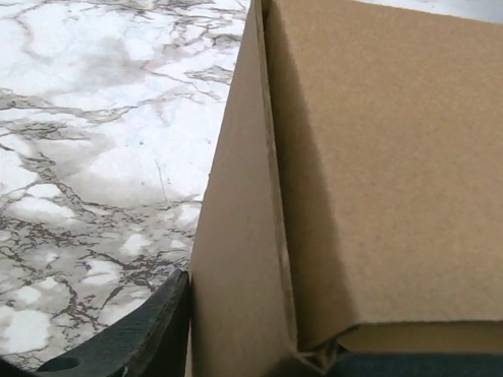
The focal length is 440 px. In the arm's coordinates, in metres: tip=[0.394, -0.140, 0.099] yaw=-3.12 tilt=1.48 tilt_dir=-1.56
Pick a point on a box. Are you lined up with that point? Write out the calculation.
Box: at (433, 218)
Spot straight below the gripper: (220, 280)
Error right in the image: about 0.018 m
Error up in the image: about -0.031 m (as if seen from straight overhead; perspective puts the point's pixel above the landing spot)
Image right, in the arm's axes = (cos(yaw), sin(yaw)) = (cos(-3.12), sin(-3.12)) = (-1.000, -0.022)
Image up, in the arm's axes = (-sin(yaw), cos(yaw)) = (0.022, -1.000)
Move = error right * image right + error up * image up = 0.018 * (-1.000, -0.022) + (-0.031) * (0.022, -1.000) = (-0.019, 0.031) m
Goal = tip + move = (0.394, -0.140) + (-0.019, 0.031) = (0.375, -0.109) m
Length of the move = sqrt((-0.019)^2 + 0.031^2) = 0.036 m
Lined up (within 0.02 m)? 0.036 >= 0.02, so no
